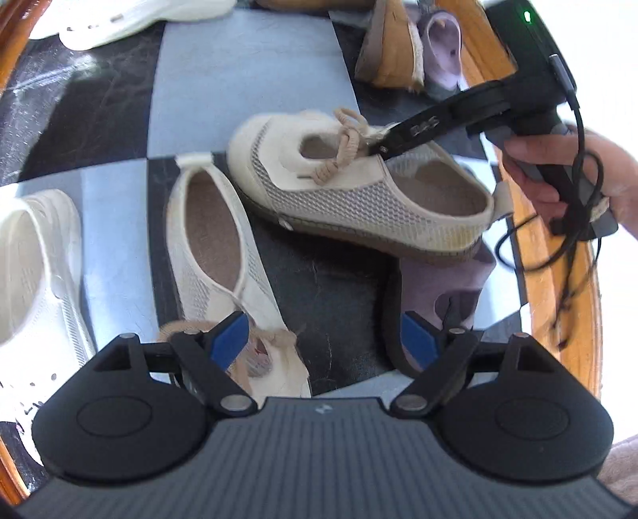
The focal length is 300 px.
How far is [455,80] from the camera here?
1.392ft

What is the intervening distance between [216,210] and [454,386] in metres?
0.197

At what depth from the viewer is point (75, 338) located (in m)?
0.178

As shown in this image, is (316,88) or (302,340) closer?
(302,340)

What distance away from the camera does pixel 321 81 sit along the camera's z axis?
0.374 metres

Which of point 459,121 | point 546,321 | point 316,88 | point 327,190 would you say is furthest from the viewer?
point 546,321

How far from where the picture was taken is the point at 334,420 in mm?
56

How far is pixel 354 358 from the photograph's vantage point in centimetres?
32.0

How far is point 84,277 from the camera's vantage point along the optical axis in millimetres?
225

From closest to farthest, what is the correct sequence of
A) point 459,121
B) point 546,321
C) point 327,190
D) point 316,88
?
point 459,121 → point 327,190 → point 316,88 → point 546,321

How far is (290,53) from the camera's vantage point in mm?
364

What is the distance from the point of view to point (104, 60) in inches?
10.06

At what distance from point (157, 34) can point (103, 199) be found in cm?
26.0

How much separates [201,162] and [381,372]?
293 millimetres

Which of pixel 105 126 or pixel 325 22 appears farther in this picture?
pixel 325 22

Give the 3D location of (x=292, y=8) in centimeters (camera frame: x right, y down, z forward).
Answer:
(-4.8, -39.9, 36.7)

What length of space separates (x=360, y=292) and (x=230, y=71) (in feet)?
1.065

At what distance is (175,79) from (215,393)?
0.373 m

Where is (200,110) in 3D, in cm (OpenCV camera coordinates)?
(-14.2, -16.5, 30.1)

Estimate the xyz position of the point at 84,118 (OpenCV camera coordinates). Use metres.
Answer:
(-0.281, -0.158, 0.241)

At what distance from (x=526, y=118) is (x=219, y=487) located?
8.65 inches

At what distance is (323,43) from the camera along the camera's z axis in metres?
0.391

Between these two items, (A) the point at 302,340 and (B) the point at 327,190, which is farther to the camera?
(A) the point at 302,340
